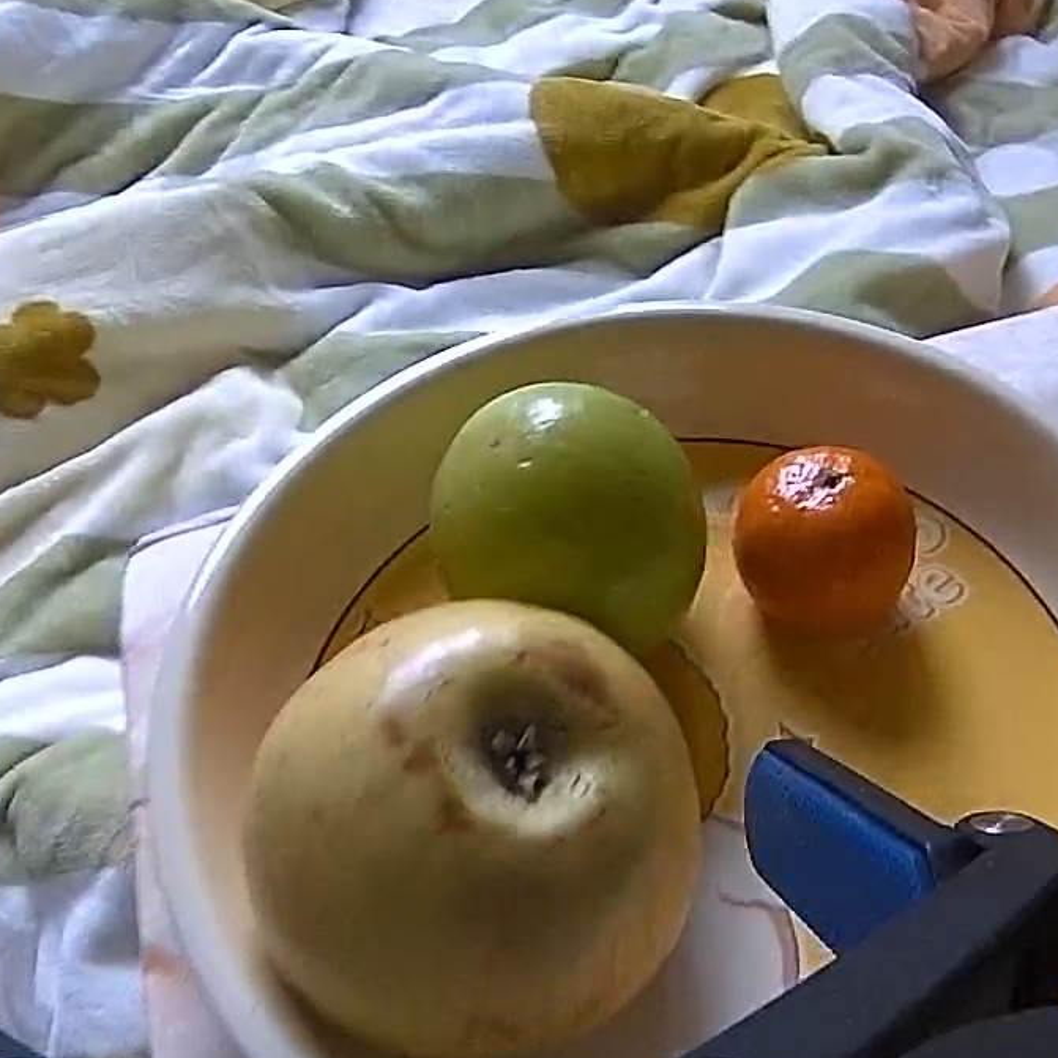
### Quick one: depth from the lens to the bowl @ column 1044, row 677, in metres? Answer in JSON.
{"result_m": 0.202}

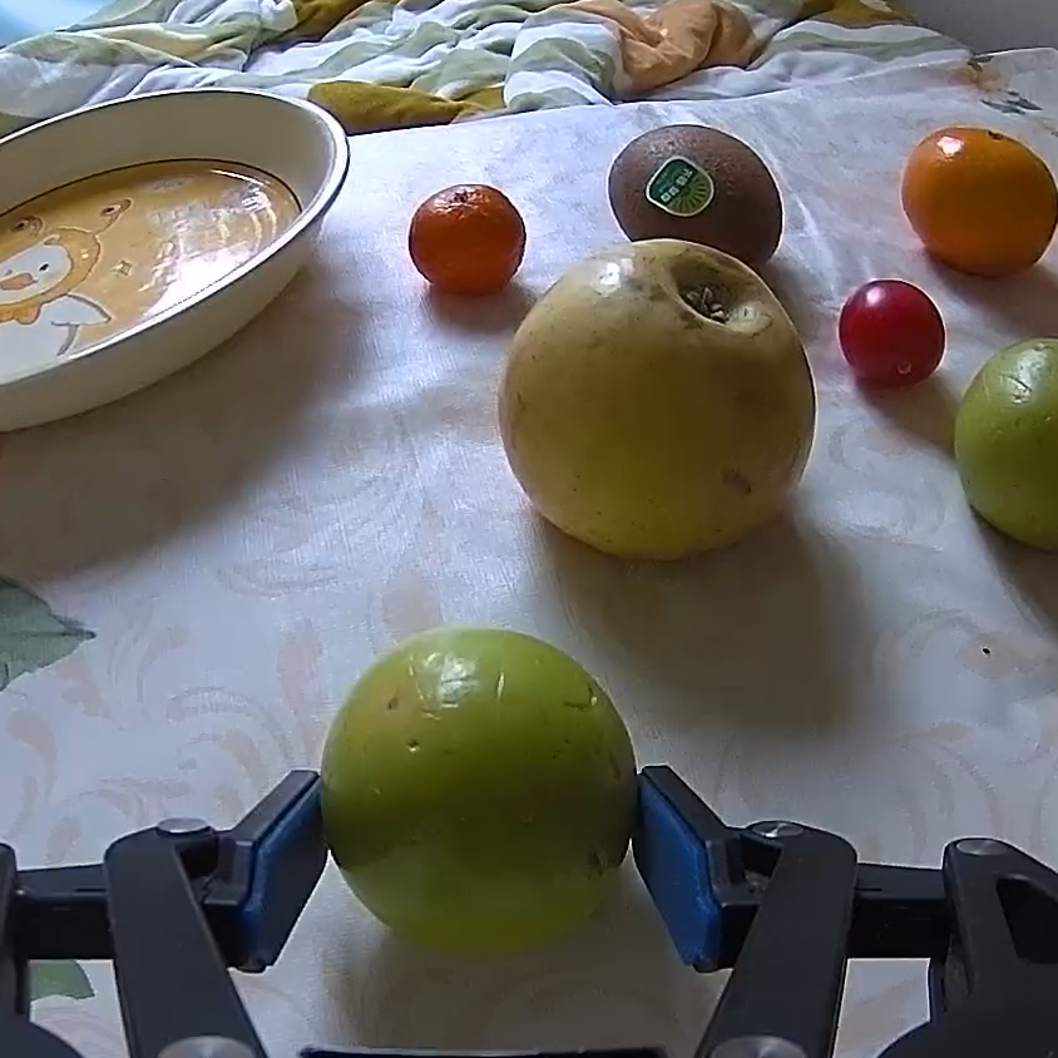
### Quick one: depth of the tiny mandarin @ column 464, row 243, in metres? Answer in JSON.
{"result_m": 0.259}

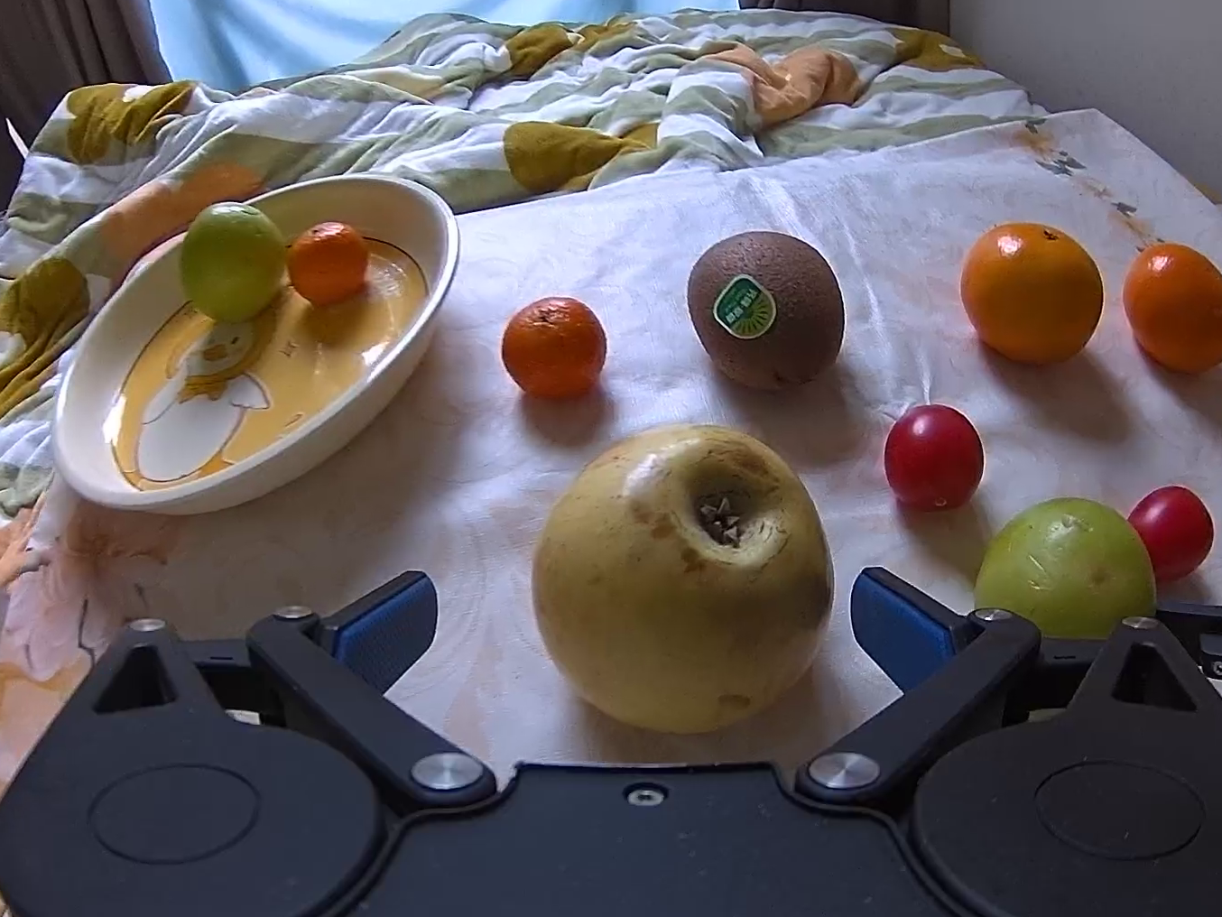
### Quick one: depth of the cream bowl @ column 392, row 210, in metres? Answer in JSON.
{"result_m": 0.281}

